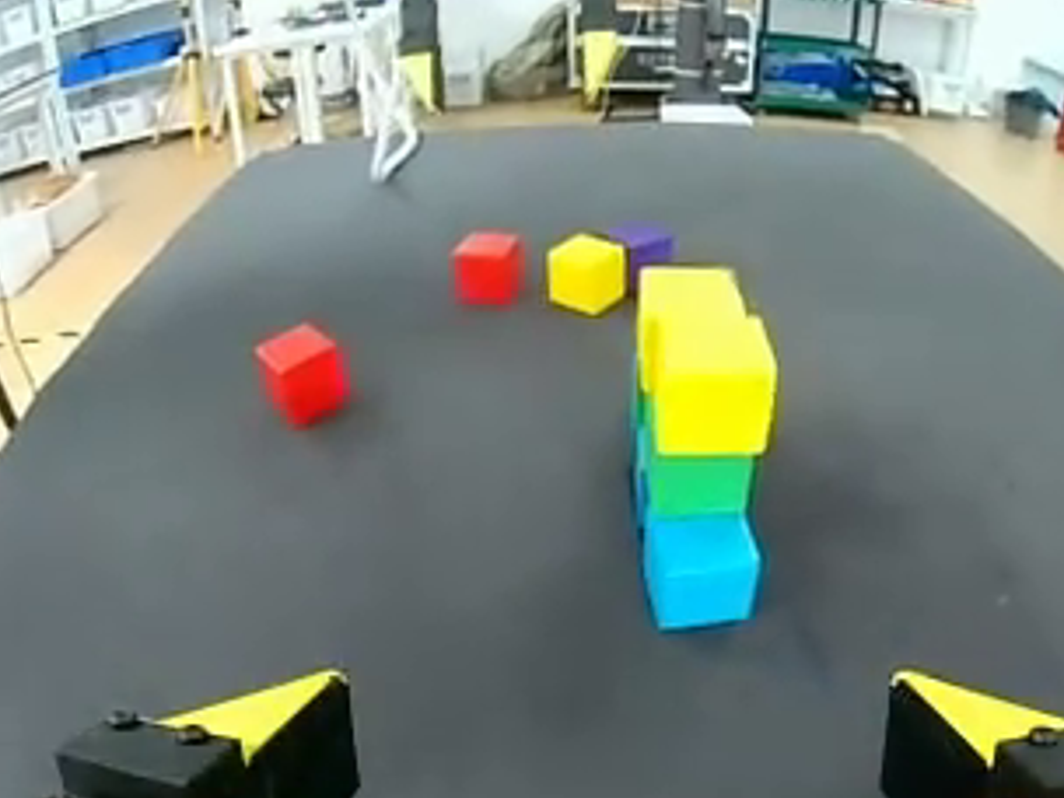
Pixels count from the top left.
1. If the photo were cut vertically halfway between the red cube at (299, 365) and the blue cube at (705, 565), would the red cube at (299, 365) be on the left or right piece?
left
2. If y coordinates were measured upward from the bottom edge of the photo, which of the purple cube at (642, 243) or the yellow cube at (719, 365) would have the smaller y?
the yellow cube
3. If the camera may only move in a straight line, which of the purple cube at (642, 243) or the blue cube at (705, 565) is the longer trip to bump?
the purple cube
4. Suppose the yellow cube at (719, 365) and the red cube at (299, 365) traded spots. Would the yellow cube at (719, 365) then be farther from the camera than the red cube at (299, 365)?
yes
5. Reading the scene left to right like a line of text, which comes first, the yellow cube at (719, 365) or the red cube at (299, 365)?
the red cube
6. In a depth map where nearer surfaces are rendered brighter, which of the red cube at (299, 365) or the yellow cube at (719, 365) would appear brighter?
the yellow cube
